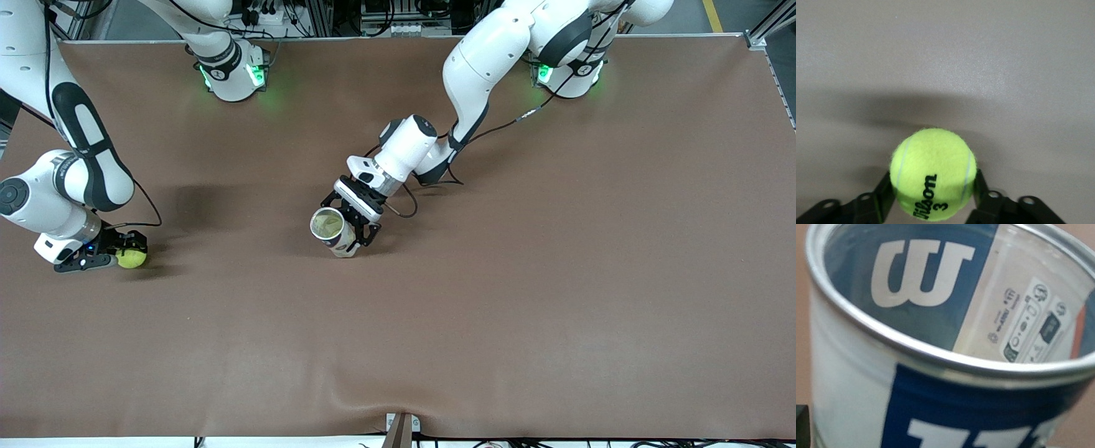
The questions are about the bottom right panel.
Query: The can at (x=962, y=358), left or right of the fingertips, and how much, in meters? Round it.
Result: 0.02 meters to the right.
